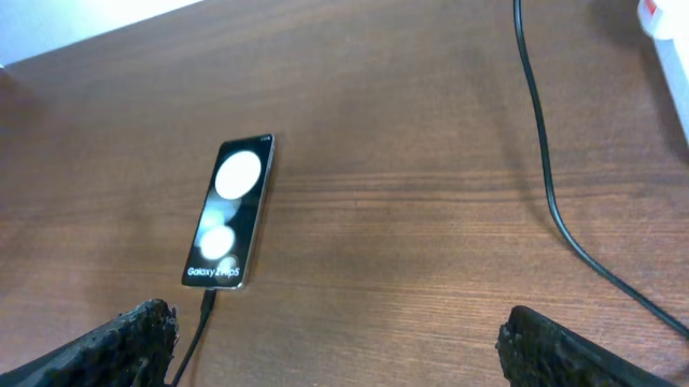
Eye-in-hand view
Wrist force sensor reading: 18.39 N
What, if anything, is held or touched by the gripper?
Nothing

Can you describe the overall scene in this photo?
A brown wood-grain tabletop holds a glossy black phone with white circles on its screen and a dark cable running from its lower end. Another black cable curves down the right side, near a white object at the upper right corner. Two dark, textured gripper fingers reach in from the bottom edge.

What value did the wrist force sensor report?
18.39 N

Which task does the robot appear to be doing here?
It may be getting ready to pick up the phone from the table, though the gripper is still empty.

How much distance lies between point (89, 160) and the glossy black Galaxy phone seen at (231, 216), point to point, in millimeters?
It's about 307 millimeters.

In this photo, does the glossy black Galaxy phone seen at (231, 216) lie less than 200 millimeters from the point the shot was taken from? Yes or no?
no

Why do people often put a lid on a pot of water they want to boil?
The lid traps heat and steam, so the water boils faster.

